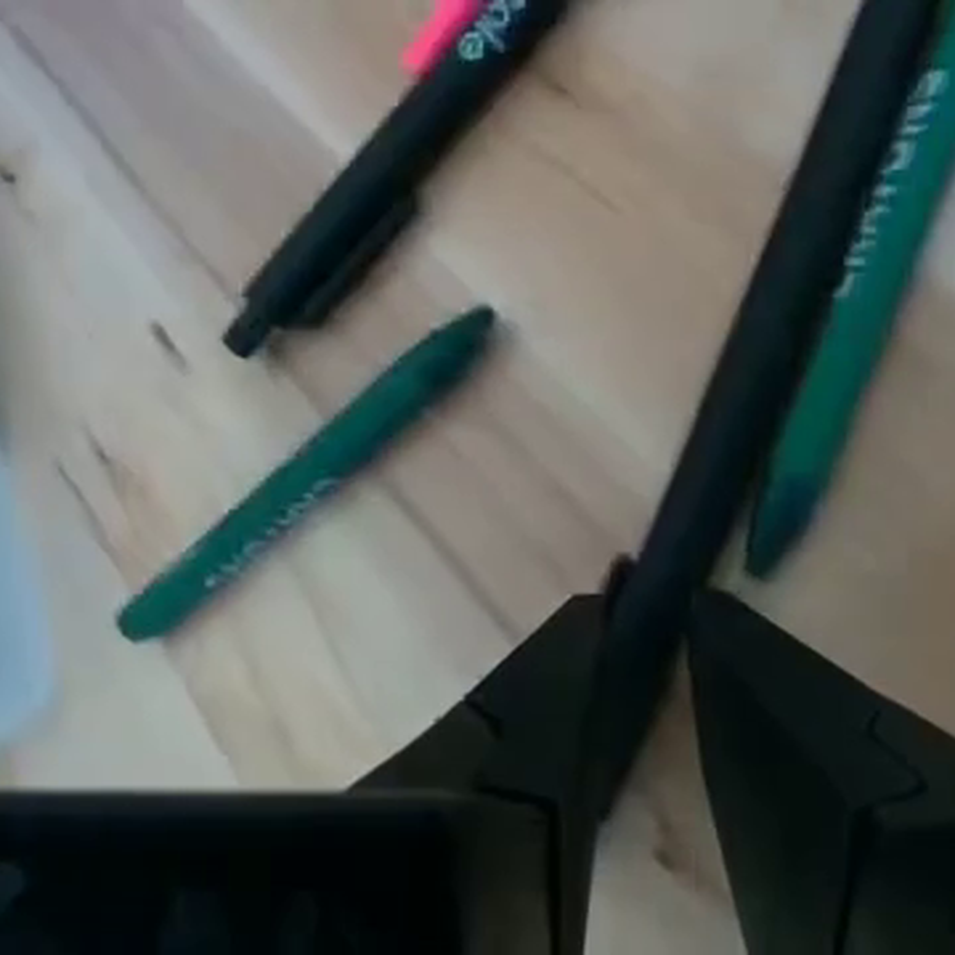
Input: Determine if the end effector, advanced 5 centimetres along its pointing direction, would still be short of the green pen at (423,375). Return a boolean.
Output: false
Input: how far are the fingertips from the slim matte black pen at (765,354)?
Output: 39 millimetres
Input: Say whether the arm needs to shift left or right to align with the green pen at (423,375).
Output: left
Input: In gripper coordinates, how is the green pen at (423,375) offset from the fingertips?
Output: left: 34 millimetres, then up: 26 millimetres, then forward: 36 millimetres
